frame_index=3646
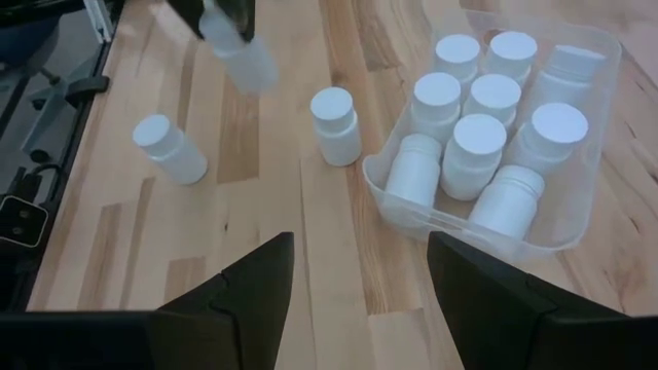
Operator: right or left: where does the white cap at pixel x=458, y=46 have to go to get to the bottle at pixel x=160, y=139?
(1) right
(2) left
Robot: 2
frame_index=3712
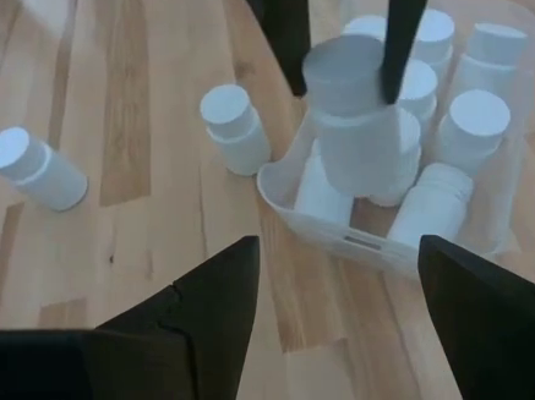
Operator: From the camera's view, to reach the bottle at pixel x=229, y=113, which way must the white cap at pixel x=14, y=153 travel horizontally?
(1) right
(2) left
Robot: 1
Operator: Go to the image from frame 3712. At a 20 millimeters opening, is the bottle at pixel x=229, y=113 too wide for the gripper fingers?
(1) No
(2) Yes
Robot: 2
